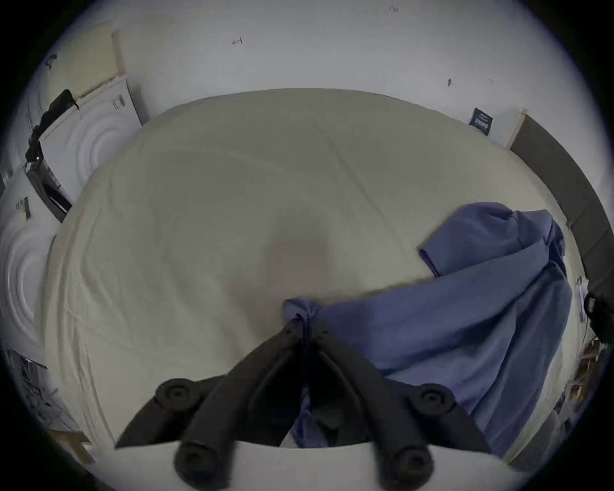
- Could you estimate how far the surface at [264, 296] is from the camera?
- around 12.4 cm
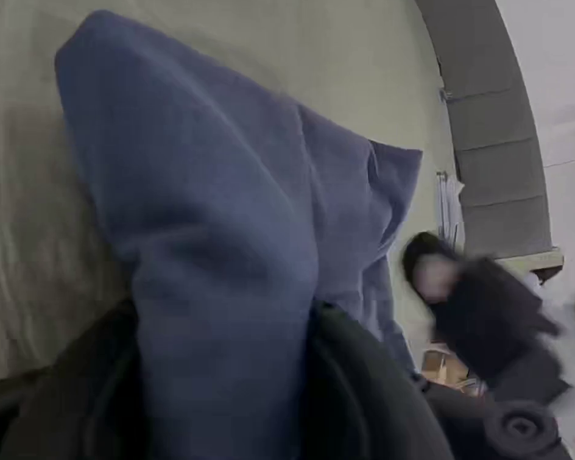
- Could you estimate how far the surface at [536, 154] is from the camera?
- around 83.6 cm
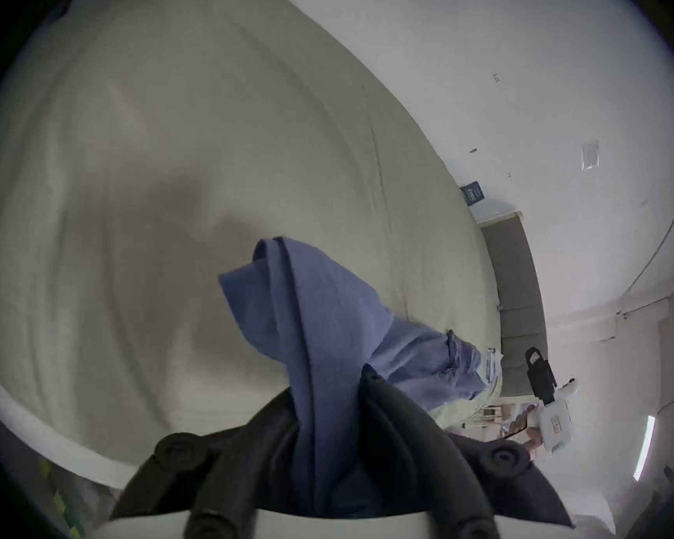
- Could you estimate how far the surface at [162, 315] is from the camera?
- around 12.8 cm
